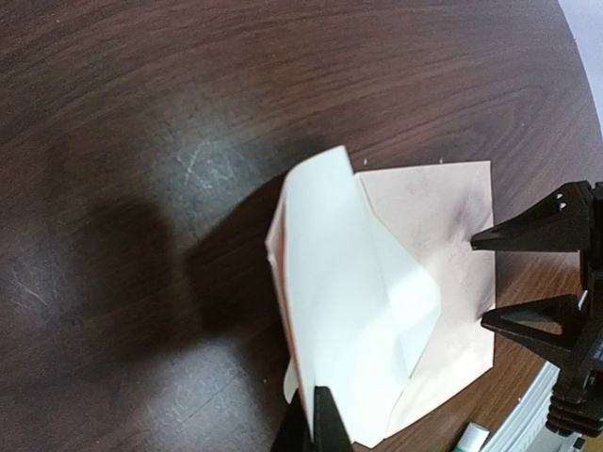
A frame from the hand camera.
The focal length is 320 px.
pixel [53, 272] distance from viewpoint: 9.4 centimetres
pixel [387, 280] range from camera: 15.7 centimetres
depth at pixel [90, 229]: 10.0 centimetres
pixel [245, 41] z distance from camera: 12.0 centimetres
pixel [477, 117] camera range: 18.7 centimetres
spatial distance pixel [319, 402] to pixel [90, 229]: 10.0 centimetres
deeper object, pixel [319, 402] vs pixel [118, 178]: Pixel [118, 178]
Euclidean pixel [387, 280]–pixel [118, 178]: 13.1 centimetres
